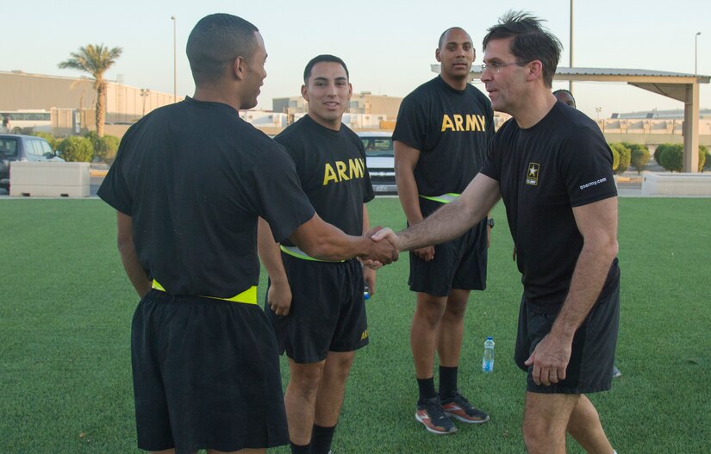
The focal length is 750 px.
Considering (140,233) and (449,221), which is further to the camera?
(449,221)

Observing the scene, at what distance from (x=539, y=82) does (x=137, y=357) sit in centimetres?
198

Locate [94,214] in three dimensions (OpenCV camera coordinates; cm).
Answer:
(-526, -26, 1511)

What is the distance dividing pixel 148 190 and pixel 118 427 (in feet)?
7.28

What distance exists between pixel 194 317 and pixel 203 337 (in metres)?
0.08

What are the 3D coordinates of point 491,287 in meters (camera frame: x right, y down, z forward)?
(1.50, 0.66, 8.24)

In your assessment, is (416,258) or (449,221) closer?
(449,221)

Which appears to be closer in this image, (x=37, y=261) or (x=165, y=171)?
(x=165, y=171)

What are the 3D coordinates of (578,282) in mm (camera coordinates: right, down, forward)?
(865, 214, 2904)

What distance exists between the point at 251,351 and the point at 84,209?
14154 mm

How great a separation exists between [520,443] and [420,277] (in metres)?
1.14

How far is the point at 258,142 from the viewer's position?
269 centimetres

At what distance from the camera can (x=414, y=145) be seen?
4.70 meters

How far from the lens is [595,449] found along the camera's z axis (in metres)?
3.45

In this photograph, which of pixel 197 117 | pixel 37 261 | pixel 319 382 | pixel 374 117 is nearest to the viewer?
pixel 197 117

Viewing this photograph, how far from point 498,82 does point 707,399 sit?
2.98m

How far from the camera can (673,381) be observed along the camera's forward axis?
522 cm

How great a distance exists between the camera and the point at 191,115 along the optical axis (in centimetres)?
272

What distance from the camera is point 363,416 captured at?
4.66m

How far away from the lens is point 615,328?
3.16 meters

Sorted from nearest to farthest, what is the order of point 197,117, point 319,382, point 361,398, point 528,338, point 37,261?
point 197,117, point 528,338, point 319,382, point 361,398, point 37,261

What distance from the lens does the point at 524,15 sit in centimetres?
323

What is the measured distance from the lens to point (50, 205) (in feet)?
54.9
